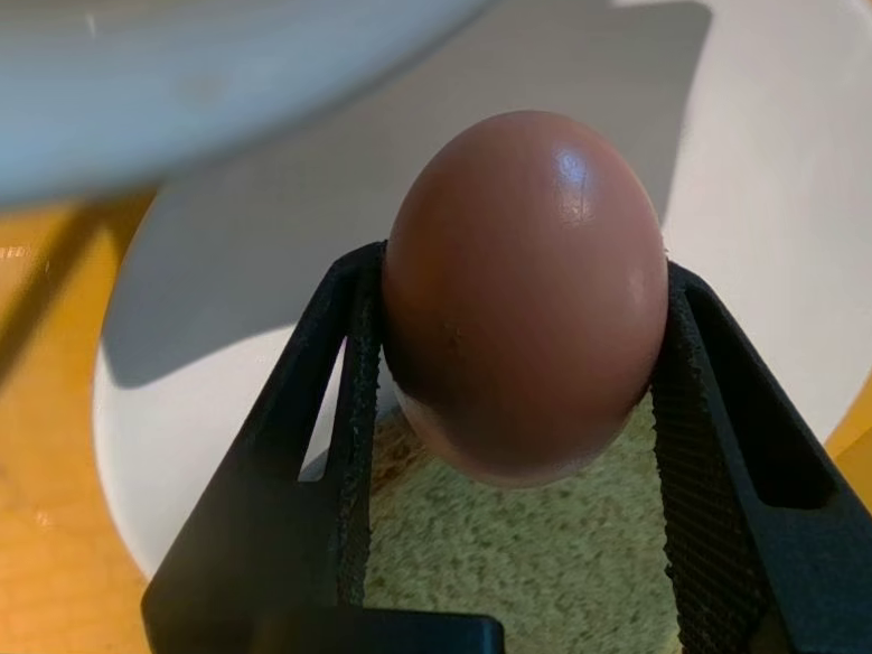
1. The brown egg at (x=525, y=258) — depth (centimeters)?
9.5 centimeters
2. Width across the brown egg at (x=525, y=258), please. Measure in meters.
0.041 meters
